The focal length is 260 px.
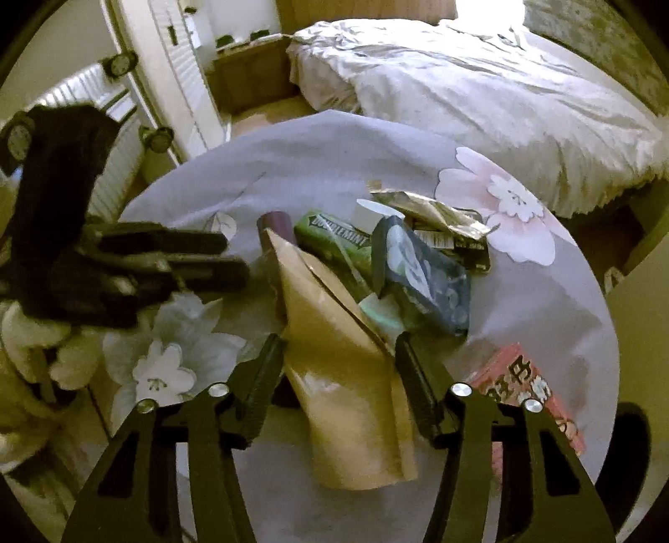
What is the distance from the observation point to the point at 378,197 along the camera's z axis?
0.659 feet

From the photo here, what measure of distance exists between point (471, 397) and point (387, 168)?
0.684 ft

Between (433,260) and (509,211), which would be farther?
(509,211)

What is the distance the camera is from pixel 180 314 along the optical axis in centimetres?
17.8

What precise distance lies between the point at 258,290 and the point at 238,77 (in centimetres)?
190.0

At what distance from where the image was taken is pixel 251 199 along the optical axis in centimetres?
22.8

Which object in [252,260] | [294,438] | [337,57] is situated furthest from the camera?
[337,57]

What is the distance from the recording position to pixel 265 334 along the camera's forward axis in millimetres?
165

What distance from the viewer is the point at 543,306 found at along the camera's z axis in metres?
0.133

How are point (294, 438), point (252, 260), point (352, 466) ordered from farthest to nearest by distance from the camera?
point (252, 260) > point (294, 438) > point (352, 466)

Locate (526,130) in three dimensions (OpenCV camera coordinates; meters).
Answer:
(0.371, -0.291, 0.340)

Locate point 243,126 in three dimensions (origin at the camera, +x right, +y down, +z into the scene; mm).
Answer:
(-610, -1011, 1420)

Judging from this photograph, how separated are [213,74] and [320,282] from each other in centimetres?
196.7

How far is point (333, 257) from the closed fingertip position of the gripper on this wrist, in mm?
64

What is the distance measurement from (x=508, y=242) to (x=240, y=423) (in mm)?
201

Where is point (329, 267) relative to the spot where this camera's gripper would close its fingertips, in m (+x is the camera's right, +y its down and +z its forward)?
(-0.005, -0.044, 0.043)

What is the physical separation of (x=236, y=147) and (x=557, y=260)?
354 mm

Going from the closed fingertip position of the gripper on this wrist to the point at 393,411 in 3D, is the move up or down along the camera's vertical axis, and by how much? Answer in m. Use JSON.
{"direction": "down", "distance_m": 0.027}

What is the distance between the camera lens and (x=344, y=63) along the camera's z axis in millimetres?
728

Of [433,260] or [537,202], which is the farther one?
[537,202]

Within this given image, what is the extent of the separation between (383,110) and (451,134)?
0.181m

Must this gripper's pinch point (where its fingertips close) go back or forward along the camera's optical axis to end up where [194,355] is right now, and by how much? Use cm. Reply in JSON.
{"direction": "forward", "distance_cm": 3.2}

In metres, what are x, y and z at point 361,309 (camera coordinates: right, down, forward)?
(0.013, 0.016, 0.132)

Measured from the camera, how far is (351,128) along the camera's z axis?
0.253m

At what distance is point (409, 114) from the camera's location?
0.400 metres

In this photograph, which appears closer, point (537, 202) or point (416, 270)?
point (416, 270)

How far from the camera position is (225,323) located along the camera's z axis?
17.2 cm
